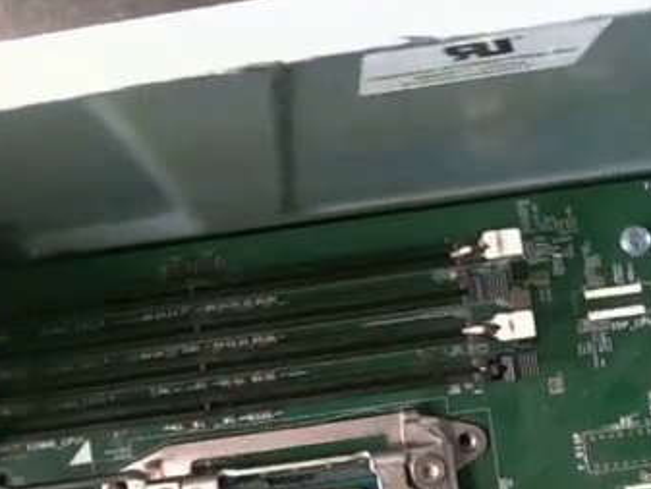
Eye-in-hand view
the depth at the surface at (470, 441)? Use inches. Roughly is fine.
about 8 inches

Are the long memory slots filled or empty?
They look empty

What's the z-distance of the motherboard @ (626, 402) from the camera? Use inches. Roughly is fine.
about 8 inches

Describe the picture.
A close view inside a metal computer case shows a green circuit board with long dark slots, white end clips and part of a metal processor socket frame.

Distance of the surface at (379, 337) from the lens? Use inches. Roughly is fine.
about 8 inches

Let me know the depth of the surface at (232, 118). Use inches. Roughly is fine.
about 4 inches

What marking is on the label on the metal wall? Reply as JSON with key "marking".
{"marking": "a dark logo resembling a backwards R joined to a U"}

